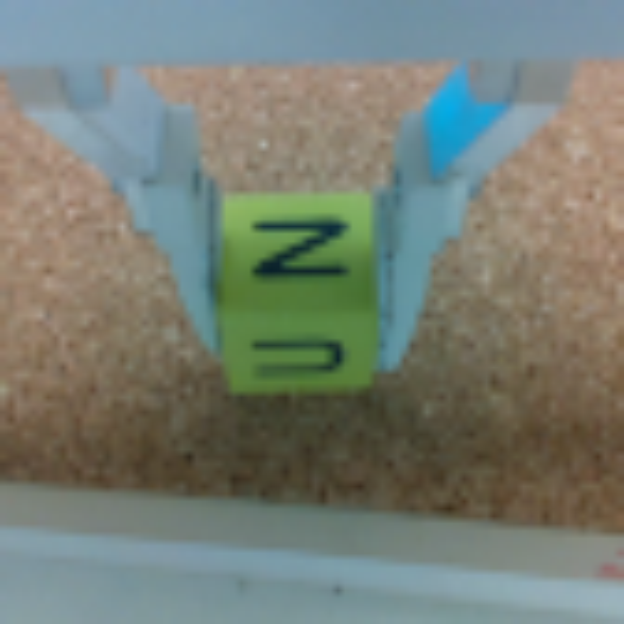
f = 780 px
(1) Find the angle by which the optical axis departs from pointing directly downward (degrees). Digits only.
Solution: 33
